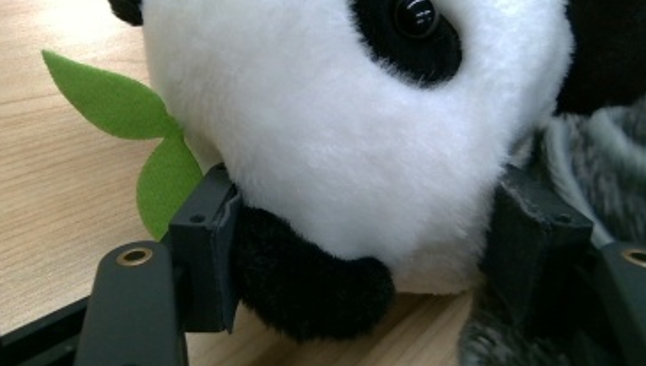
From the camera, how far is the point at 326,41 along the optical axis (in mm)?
86

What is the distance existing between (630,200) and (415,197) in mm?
54

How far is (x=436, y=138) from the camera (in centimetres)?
8.9

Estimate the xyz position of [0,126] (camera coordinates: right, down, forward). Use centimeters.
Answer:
(-11.7, -2.1, 13.8)

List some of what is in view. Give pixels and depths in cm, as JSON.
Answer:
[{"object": "green leaf", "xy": [117, 106], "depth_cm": 9.7}]

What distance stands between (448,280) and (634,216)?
4.7 cm

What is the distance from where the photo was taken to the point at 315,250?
0.310ft

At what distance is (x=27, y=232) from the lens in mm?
121

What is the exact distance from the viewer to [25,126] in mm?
140

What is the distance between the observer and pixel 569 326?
7.2cm

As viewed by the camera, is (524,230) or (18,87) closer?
(524,230)

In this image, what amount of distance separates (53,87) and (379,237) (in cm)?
14.5

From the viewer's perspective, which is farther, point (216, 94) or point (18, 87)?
point (18, 87)

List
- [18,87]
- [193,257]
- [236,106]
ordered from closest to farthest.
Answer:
[193,257] < [236,106] < [18,87]

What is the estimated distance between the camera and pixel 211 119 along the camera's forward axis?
3.88 inches

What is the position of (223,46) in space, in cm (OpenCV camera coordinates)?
(-2.3, -3.2, 9.0)

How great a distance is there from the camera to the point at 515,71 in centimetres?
9.0

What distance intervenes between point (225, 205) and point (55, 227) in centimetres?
8.2
